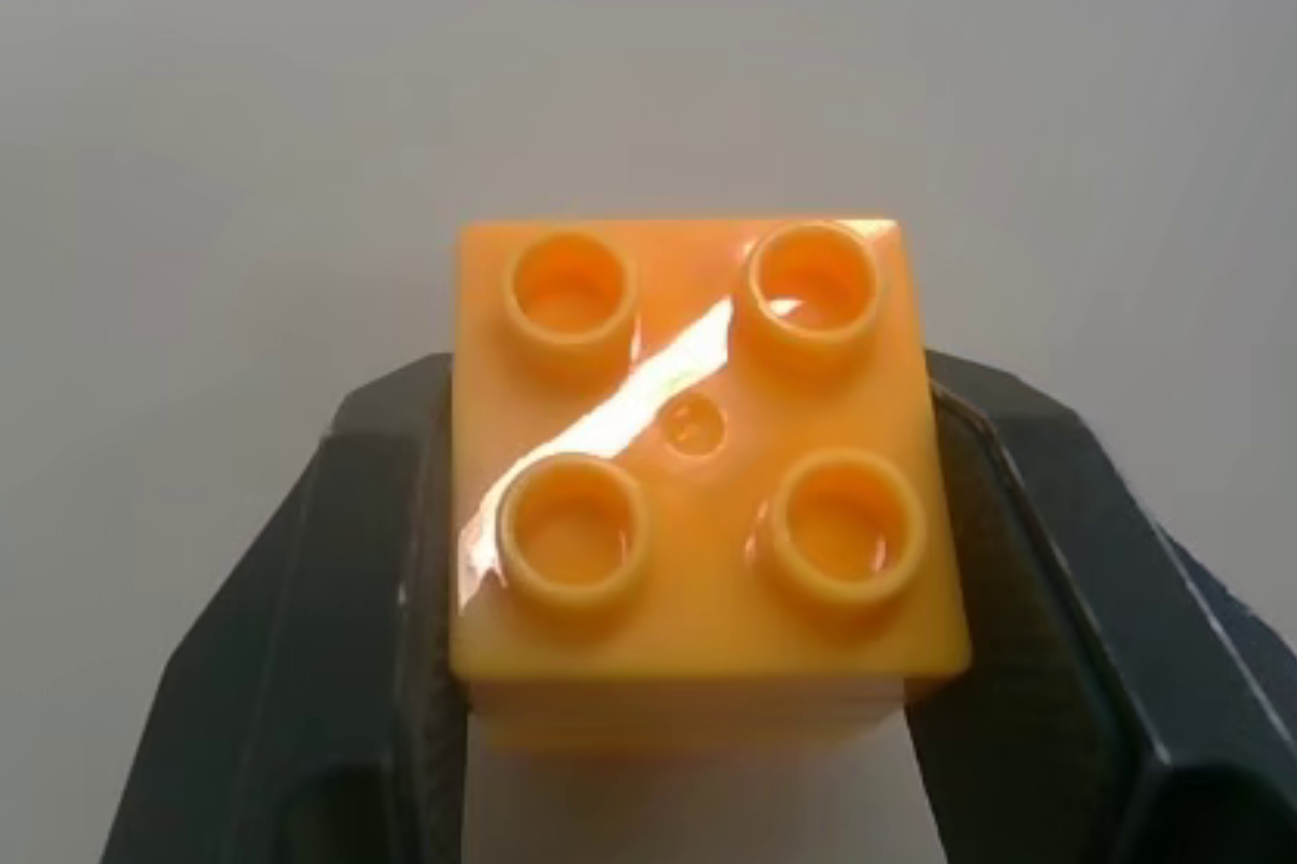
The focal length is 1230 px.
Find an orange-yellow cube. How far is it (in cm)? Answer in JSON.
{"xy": [704, 558], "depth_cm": 7.7}
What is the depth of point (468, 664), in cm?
7.5
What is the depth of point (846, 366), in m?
0.082
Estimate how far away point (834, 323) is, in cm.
8.4
